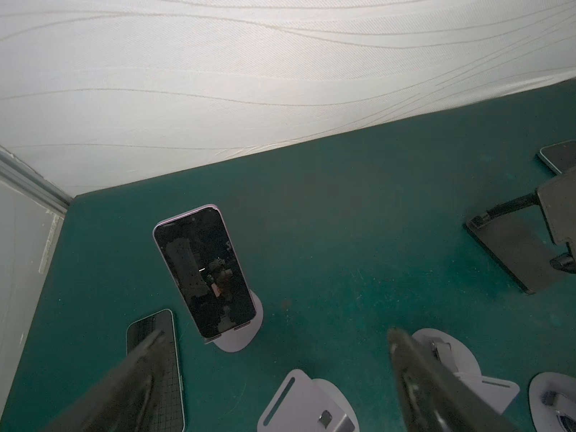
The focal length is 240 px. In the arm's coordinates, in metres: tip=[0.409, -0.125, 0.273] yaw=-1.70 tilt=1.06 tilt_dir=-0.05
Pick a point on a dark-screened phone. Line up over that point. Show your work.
Dark-screened phone: pixel (205, 269)
Spot straight below the gripper: (302, 370)
Offset right in the picture ≈ -0.096 m
Offset up in the picture ≈ 0.086 m
Picture right, in the arm's axes = (cos(yaw), sin(yaw)) = (cos(-1.70), sin(-1.70)) = (-0.129, -0.992)
Picture up, in the arm's axes = (-sin(yaw), cos(yaw)) = (0.992, -0.129)
Move = offset right × picture right + offset up × picture up = -0.096 × (-0.129, -0.992) + 0.086 × (0.992, -0.129) = (0.098, 0.084) m
New position = tip + move = (0.409, -0.125) + (0.098, 0.084) = (0.507, -0.041) m
Distance to move = √(0.098² + 0.084²) = 0.129 m
Lined up before moving (within 0.02 m)? 0.129 ≥ 0.02, so no
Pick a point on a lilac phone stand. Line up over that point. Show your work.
Lilac phone stand: pixel (242, 337)
Spot straight below the gripper: (302, 370)
Offset right in the picture ≈ -0.082 m
Offset up in the picture ≈ 0.038 m
Picture right, in the arm's axes = (cos(yaw), sin(yaw)) = (cos(-1.70), sin(-1.70)) = (-0.129, -0.992)
Picture up, in the arm's axes = (-sin(yaw), cos(yaw)) = (0.992, -0.129)
Move = offset right × picture right + offset up × picture up = -0.082 × (-0.129, -0.992) + 0.038 × (0.992, -0.129) = (0.048, 0.076) m
New position = tip + move = (0.409, -0.125) + (0.048, 0.076) = (0.457, -0.049) m
Distance to move = √(0.048² + 0.076²) = 0.090 m
Lined up before moving (within 0.02 m)? 0.090 ≥ 0.02, so no
